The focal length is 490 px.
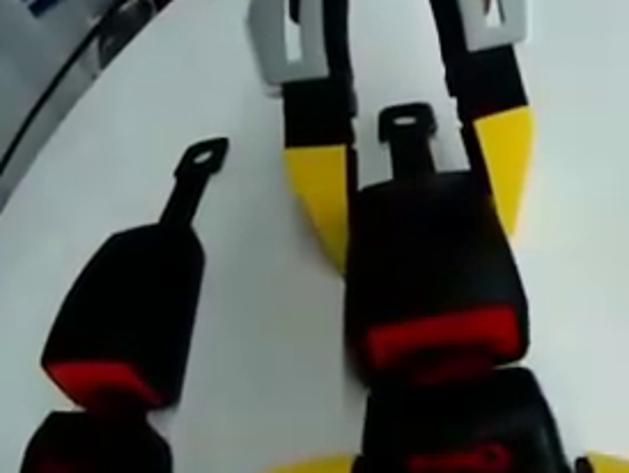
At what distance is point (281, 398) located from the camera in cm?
15.3

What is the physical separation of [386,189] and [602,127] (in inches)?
4.87

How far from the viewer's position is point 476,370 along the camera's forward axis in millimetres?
120

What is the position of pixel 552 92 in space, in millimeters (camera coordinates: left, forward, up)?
(-125, 232, 80)

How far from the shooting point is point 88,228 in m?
0.253

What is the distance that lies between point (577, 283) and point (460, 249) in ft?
0.169

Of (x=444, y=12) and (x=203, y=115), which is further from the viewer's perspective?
(x=203, y=115)

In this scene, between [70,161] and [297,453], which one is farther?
[70,161]

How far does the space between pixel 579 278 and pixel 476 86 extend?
7.7 cm

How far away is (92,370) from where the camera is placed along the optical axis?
0.479 ft

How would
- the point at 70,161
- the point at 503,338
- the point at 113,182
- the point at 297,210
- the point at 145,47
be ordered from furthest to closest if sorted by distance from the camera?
the point at 145,47, the point at 70,161, the point at 113,182, the point at 297,210, the point at 503,338

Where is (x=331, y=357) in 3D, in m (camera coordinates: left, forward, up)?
(-0.005, 0.158, -0.040)

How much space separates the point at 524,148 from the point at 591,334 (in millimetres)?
67

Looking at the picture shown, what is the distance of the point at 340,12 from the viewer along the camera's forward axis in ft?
0.499

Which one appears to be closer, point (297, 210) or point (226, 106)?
point (297, 210)

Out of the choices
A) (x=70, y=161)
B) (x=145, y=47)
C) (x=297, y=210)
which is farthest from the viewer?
(x=145, y=47)

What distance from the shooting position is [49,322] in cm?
21.0

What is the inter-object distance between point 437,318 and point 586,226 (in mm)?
88

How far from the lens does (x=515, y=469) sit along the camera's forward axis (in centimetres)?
9.4

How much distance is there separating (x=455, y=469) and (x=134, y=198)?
0.219 meters

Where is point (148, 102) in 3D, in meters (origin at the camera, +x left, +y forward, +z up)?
(0.131, 0.345, 0.098)

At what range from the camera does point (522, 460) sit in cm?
9.5

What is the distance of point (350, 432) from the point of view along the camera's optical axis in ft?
0.453
